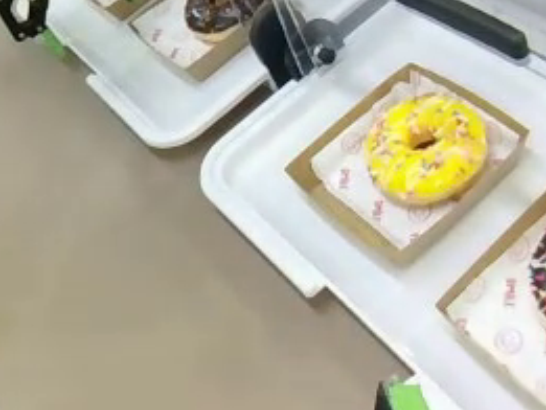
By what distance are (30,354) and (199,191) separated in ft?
0.665

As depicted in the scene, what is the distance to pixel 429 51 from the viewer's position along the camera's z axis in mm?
648

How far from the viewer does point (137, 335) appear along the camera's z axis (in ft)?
1.936

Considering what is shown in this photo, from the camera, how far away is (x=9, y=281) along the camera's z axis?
2.217 feet

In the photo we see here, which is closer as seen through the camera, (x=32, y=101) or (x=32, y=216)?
(x=32, y=216)

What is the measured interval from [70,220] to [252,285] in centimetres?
21.3

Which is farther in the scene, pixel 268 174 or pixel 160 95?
pixel 160 95

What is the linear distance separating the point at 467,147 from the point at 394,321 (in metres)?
0.135

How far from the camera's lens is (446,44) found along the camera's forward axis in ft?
2.117

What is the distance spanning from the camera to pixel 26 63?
0.888 metres

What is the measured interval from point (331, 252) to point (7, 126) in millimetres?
445

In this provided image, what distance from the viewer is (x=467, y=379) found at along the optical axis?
470 mm

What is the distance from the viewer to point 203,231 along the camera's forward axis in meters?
0.630

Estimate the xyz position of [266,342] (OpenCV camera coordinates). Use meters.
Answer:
(-0.003, 0.099, 0.547)

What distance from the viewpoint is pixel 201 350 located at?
0.562 metres

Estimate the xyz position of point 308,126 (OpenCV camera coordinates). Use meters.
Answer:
(0.031, -0.065, 0.640)

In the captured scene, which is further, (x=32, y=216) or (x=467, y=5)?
(x=32, y=216)

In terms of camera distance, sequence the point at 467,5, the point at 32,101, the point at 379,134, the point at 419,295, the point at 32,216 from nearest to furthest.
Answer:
the point at 467,5 → the point at 419,295 → the point at 379,134 → the point at 32,216 → the point at 32,101

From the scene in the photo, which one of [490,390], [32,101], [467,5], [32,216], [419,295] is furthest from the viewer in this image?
[32,101]

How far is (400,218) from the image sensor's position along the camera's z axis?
56.3cm

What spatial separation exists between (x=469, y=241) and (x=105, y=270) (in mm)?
305

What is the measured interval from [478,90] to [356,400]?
270 mm

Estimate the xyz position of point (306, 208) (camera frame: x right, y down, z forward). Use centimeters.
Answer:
(2.7, 0.3, 59.8)
